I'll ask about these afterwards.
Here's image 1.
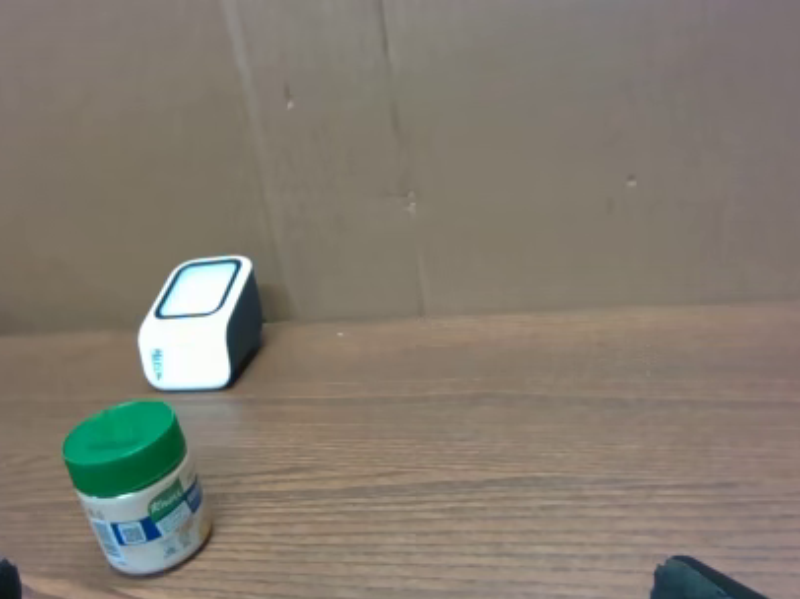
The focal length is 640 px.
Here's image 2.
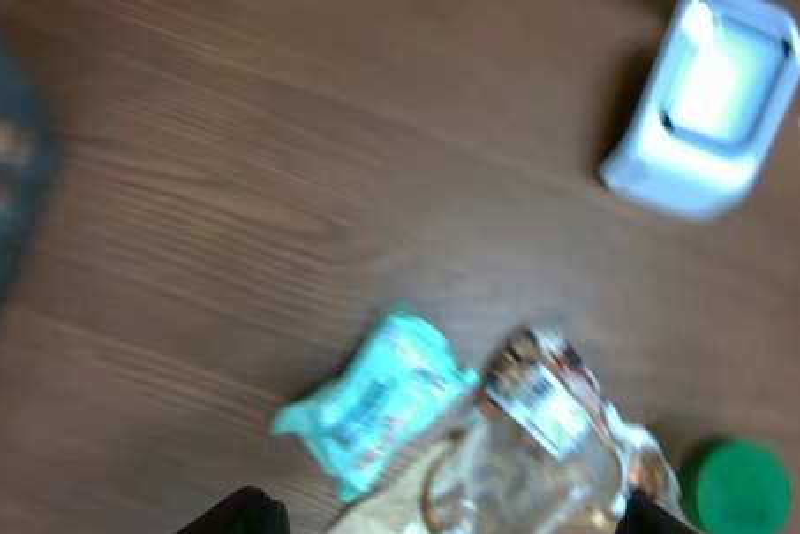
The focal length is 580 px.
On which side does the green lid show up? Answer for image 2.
Right

